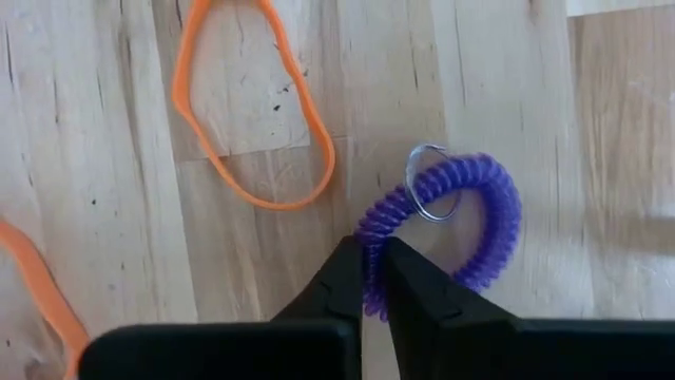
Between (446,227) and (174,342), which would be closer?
(174,342)

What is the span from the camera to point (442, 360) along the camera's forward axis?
0.06 metres

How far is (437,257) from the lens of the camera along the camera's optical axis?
10.7cm

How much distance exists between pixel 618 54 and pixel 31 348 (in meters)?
0.20

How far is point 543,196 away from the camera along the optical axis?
0.353ft

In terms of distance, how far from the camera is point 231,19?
0.10 meters

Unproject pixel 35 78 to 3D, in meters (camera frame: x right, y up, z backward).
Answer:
(-0.087, 0.031, -0.095)

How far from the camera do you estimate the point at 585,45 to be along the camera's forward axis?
4.14 inches

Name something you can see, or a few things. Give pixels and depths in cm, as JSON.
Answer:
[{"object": "coil", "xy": [463, 228], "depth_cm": 10.7}]

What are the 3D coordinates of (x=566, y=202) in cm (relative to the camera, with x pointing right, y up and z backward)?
(7.1, -0.4, -10.8)

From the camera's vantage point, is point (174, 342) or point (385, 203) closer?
point (174, 342)

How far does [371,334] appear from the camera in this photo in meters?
0.11

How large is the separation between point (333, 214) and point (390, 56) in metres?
0.05

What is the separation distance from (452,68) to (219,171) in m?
0.08

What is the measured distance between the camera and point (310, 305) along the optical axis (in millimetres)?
63

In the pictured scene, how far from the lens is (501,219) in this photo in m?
0.10

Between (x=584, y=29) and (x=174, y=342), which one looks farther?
(x=584, y=29)

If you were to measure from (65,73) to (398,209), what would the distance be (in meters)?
0.10
